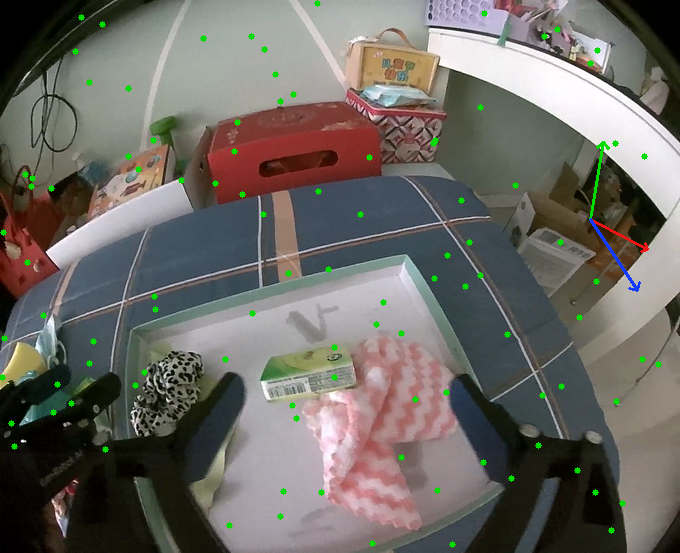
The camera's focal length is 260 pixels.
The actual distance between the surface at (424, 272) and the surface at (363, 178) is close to two hundred six millimetres.
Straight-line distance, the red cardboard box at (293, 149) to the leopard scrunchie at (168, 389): four hundred thirty-two millimetres.
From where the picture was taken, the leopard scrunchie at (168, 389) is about one hundred fifty-nine millimetres away.
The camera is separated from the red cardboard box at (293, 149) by four hundred seventeen millimetres.
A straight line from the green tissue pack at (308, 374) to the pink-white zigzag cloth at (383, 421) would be fifty-nine millimetres long.
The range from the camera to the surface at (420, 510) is one hundred fifty-one millimetres.
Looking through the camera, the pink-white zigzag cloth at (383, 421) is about one hundred fifty-nine millimetres away.
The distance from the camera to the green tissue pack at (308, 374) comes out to one hundred sixty-six millimetres.
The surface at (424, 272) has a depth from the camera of two hundred seventy-five millimetres.
